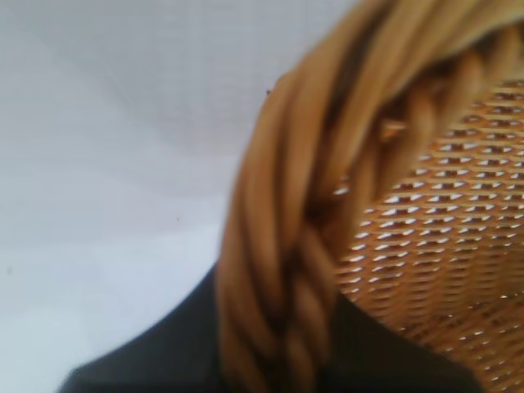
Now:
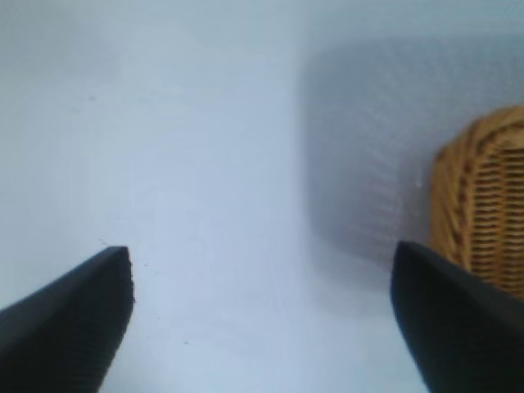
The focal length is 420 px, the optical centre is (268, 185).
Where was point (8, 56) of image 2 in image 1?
out of view
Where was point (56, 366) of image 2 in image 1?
on the gripper
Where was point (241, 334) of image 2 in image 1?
out of view
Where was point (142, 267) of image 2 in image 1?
out of view
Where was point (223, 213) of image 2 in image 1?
out of view
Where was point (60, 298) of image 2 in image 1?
on the gripper
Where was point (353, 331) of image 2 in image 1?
[147, 309]
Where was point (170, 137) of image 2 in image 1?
out of view
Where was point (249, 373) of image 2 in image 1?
out of view
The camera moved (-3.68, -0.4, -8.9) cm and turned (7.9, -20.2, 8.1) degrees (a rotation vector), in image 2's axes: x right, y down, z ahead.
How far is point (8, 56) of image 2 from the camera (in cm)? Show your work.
Match in image 1: out of view, so can't triangulate
Depth ≈ 27.6 cm
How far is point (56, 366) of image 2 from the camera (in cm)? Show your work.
Match in image 1: it moves with the camera, so can't triangulate
Depth ≈ 8.2 cm
